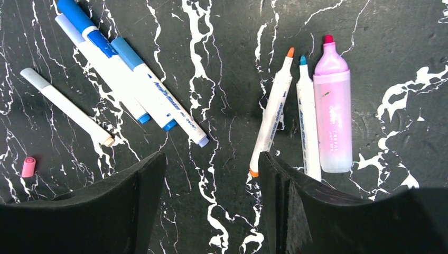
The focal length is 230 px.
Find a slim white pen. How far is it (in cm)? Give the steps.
Location: (97, 132)
Edge pixels: (22, 70), (111, 145)
Apparent size = √((111 − 22)² + (145 − 70)²) = 116 px
True size ≈ 12.5 cm
Distance = focal length × true size ÷ apparent size = 230 × 12.5 ÷ 116 = 24.8 cm
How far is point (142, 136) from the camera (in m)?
0.24
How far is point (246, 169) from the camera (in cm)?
21.8
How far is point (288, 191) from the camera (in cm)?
8.0
